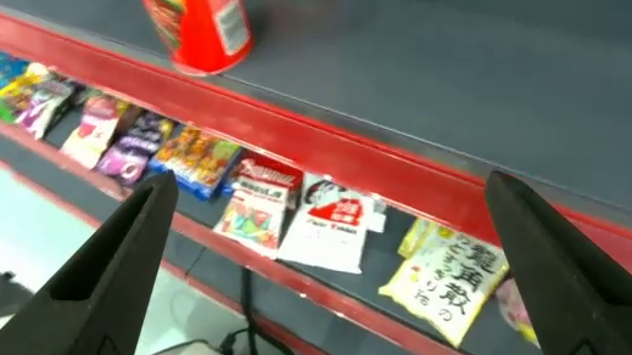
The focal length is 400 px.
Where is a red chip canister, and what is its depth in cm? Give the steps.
Pixel: (195, 5)
Edges: (158, 32), (244, 7)
Span in pixels = sqrt((244 - 158)**2 + (32 - 7)**2) = 90 px
Physical span ~ 6.0 cm
Distance = focal length * physical span / span in pixels = 400 * 6.0 / 90 = 26.7 cm
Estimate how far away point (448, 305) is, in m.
0.568
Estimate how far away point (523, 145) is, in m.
0.236
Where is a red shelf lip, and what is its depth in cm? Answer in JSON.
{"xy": [350, 308], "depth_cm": 62.6}
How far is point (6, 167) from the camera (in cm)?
142.8
